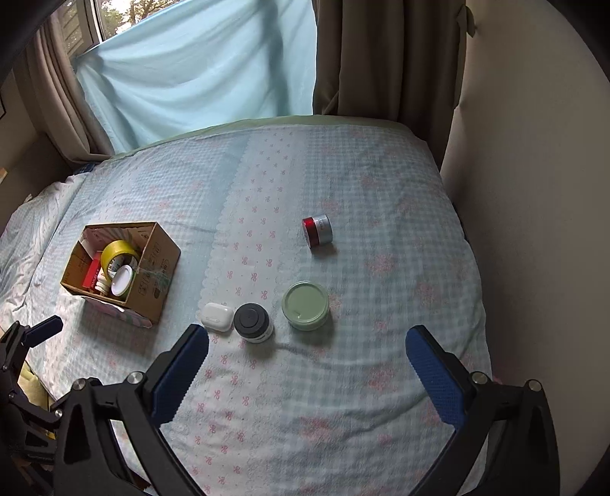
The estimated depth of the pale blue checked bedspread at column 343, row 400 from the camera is 27.8 centimeters.
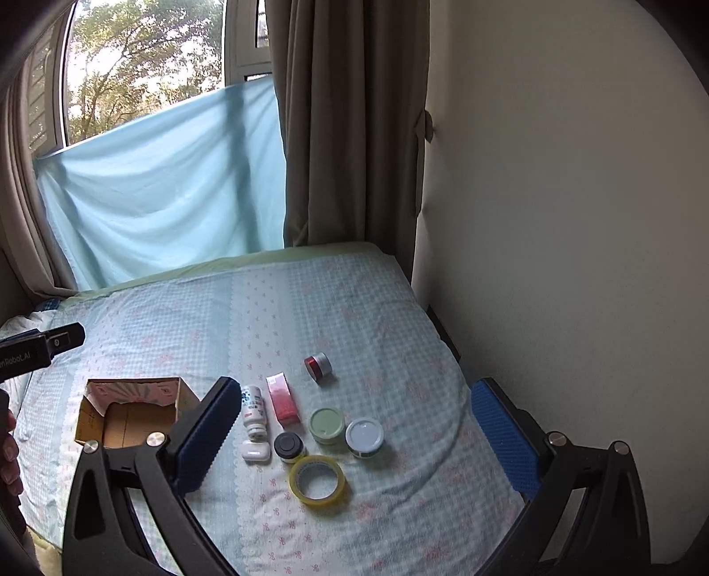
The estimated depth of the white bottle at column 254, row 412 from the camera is 46.8 centimeters.
